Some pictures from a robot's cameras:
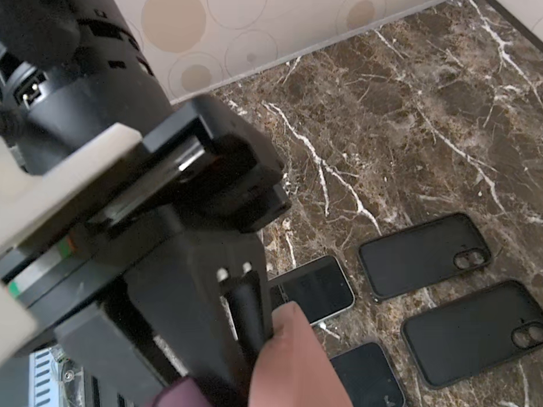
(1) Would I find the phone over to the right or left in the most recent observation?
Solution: right
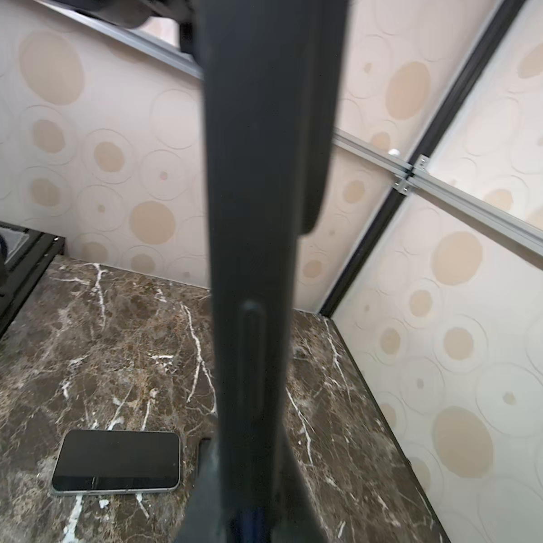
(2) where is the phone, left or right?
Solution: left
